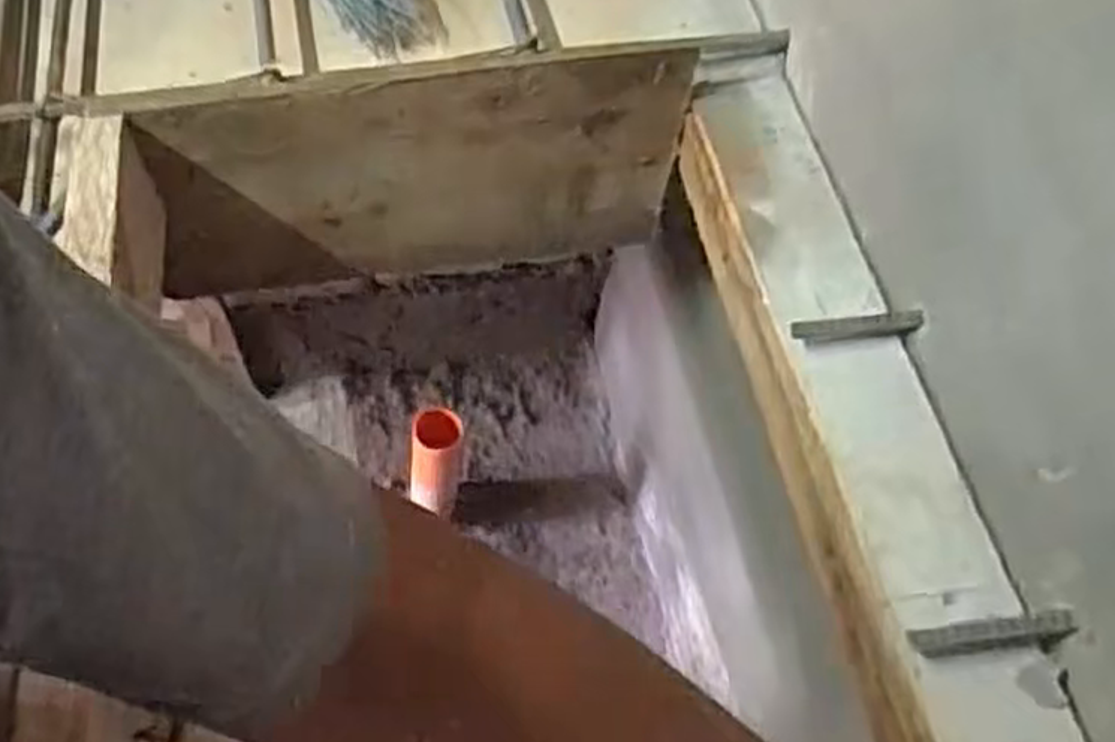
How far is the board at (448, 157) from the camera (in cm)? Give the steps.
Edges: (155, 189), (683, 132)
Real size ≈ 39.3 cm
Size in pixels = √((683 - 155)² + (189 - 132)²) = 531 px
Focal length ≈ 1050 px
Depth = focal length × real size / size in pixels = 1050 × 39.3 / 531 = 77.7 cm
